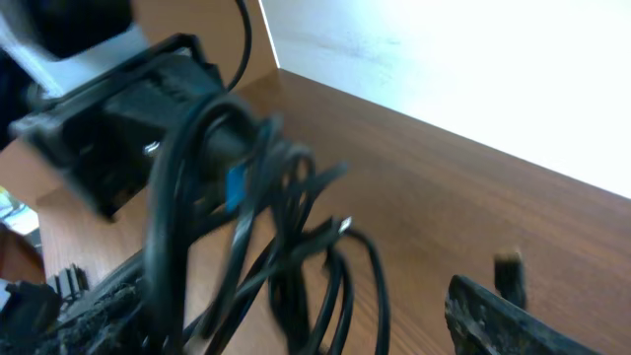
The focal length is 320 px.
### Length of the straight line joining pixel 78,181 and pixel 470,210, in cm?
54.7 centimeters

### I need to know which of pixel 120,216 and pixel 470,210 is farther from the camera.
pixel 120,216

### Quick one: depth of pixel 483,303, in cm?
7.7 centimeters

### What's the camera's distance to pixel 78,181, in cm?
14.7 centimeters

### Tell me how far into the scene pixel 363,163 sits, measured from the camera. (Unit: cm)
68.3 centimeters

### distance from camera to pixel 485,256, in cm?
47.5 centimeters

